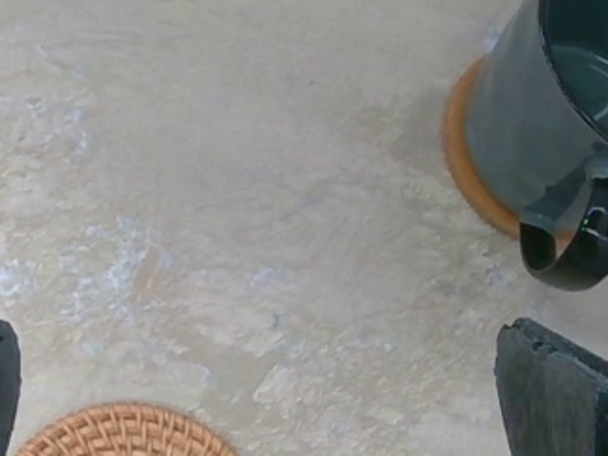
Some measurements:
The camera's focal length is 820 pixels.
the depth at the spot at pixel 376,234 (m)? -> about 0.323 m
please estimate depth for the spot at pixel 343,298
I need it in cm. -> about 31.4 cm
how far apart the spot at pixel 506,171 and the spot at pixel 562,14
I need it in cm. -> about 6.5 cm
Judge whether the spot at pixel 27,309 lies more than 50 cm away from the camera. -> no
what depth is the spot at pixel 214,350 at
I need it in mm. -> about 300 mm
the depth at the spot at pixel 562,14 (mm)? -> about 310 mm
